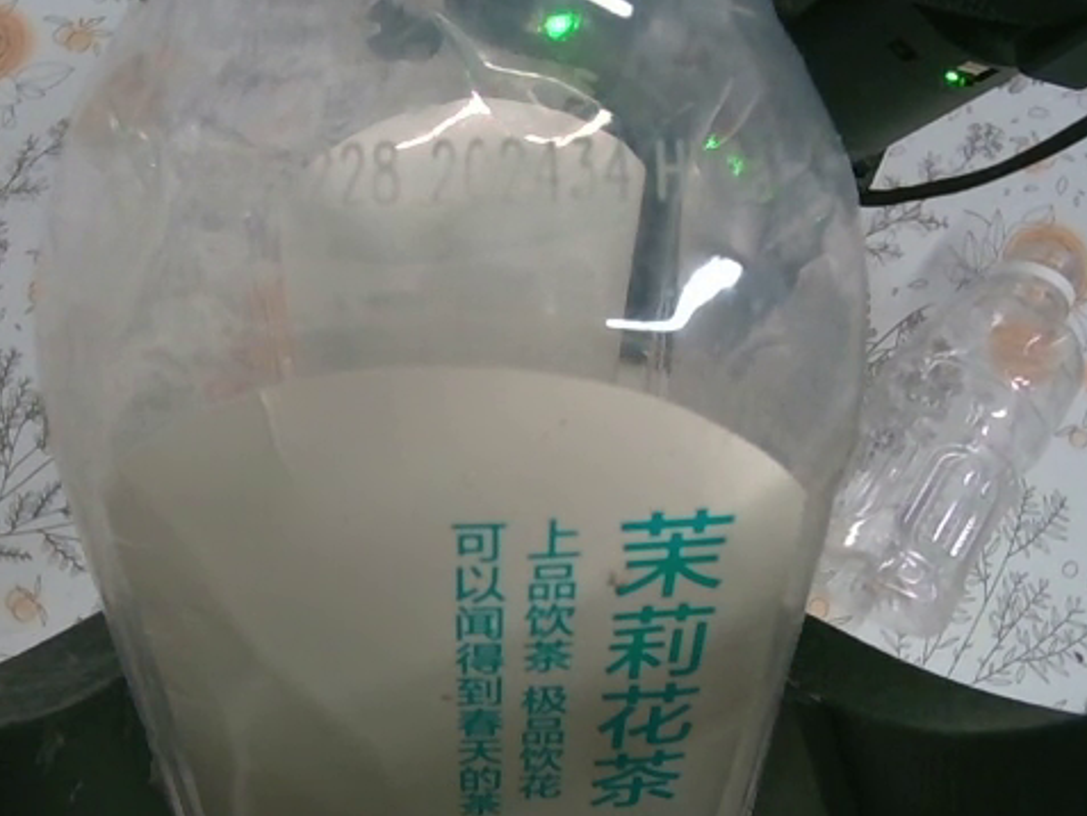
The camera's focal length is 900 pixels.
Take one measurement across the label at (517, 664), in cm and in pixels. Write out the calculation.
True size ≈ 5.2 cm
Edge pixels: (146, 664), (773, 664)
Apparent size = 773 − 146 = 627 px
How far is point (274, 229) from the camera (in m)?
0.06
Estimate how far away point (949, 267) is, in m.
0.39
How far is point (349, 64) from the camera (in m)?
0.06
